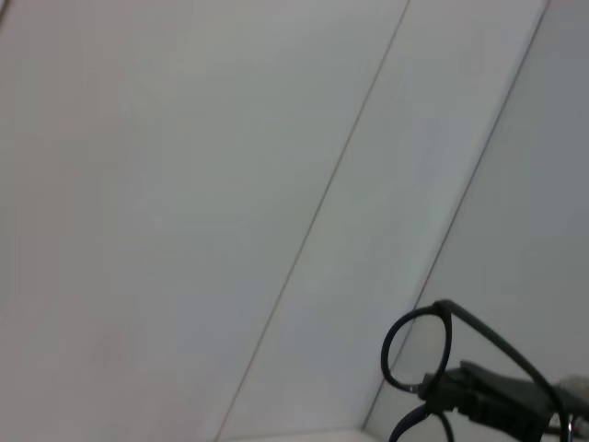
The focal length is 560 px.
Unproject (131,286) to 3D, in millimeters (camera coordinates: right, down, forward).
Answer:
(-136, 55, 488)

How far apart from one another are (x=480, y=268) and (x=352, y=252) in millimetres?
285

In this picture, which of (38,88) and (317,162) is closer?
(38,88)

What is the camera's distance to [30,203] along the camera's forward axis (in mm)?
399

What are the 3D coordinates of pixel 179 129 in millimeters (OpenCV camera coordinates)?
(-91, -80, 474)

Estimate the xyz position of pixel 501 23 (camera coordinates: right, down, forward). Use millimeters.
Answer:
(326, -308, 869)

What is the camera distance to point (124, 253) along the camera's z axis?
0.47 m

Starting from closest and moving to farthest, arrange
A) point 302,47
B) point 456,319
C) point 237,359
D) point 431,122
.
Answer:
point 302,47 < point 237,359 < point 431,122 < point 456,319

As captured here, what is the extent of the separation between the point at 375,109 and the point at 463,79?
22.5 centimetres

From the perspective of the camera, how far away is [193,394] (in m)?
0.60

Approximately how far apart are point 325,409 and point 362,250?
0.839 feet

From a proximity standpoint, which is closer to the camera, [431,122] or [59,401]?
[59,401]

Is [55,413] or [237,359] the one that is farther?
[237,359]

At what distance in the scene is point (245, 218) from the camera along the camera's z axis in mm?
569

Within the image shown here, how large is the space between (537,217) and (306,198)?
45.0cm

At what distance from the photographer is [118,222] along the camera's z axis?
1.499 ft

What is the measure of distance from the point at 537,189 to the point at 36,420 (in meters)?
0.78

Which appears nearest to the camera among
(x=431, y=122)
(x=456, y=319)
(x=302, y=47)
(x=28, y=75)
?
(x=28, y=75)

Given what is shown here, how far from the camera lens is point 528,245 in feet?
2.91

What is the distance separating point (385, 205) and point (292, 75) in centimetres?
28.2

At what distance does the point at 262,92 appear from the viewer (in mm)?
533

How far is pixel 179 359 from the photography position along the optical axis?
0.56 meters

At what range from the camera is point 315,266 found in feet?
2.27
